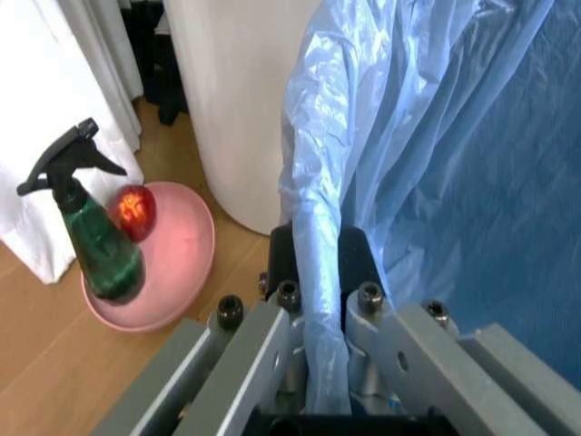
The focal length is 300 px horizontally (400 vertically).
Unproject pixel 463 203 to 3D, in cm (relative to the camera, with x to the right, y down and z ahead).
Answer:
(13.3, -0.9, 22.5)

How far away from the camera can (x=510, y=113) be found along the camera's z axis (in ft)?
0.621

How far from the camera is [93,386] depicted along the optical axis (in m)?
0.415

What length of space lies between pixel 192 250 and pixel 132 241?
0.314ft

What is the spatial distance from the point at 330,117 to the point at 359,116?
0.099ft

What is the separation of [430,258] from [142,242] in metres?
0.460

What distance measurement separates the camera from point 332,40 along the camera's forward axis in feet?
0.413

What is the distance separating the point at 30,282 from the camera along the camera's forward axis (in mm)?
476

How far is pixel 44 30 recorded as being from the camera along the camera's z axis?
0.339m

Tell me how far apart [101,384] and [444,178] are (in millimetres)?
476

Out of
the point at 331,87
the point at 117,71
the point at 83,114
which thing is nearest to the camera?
the point at 331,87

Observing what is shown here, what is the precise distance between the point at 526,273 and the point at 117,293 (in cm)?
49.4

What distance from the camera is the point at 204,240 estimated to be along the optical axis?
515 millimetres

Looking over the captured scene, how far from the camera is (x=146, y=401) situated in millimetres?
67

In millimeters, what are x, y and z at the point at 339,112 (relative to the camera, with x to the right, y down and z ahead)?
(21, -33, 122)

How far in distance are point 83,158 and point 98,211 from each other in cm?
6.6

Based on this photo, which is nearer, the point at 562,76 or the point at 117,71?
the point at 562,76

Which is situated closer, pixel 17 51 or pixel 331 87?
pixel 331 87

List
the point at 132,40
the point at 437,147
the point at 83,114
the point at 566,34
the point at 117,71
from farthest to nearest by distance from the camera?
the point at 132,40
the point at 117,71
the point at 83,114
the point at 437,147
the point at 566,34

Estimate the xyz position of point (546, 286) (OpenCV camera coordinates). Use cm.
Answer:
(18.2, 3.6, 20.9)

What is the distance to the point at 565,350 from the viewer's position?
0.203 meters

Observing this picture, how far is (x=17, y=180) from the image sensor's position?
1.252 ft

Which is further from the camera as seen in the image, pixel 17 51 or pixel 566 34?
pixel 17 51
